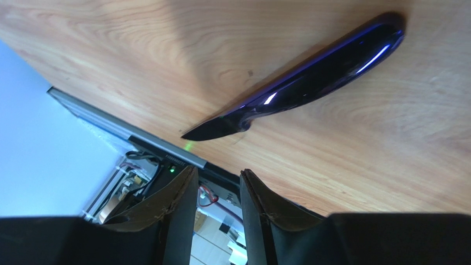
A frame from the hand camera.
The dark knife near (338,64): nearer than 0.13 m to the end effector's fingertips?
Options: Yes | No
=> Yes
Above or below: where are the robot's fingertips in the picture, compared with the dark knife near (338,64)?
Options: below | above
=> below
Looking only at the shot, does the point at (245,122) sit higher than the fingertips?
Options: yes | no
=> yes
